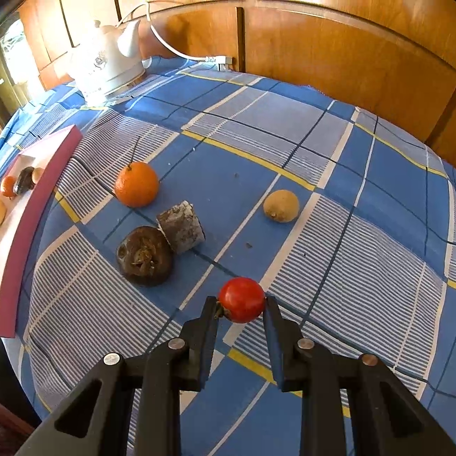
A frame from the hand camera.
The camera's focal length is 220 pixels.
Prompt: Teleop here, how wide is the small red tomato at pixel column 241, row 296 so I can set the jaws?
Response: around 2 centimeters

Prompt: Is the width of the small yellow fruit at pixel column 280, row 206 above 1 centimeter? Yes or no?
Response: yes

Prompt: Which one's nearer, the small yellow fruit at pixel column 280, row 206 or the small red tomato at pixel column 241, row 296?
Response: the small red tomato

Prompt: How far is it from the small yellow fruit at pixel column 280, row 206 over to the small red tomato at pixel column 241, row 296?
Response: around 8 centimeters

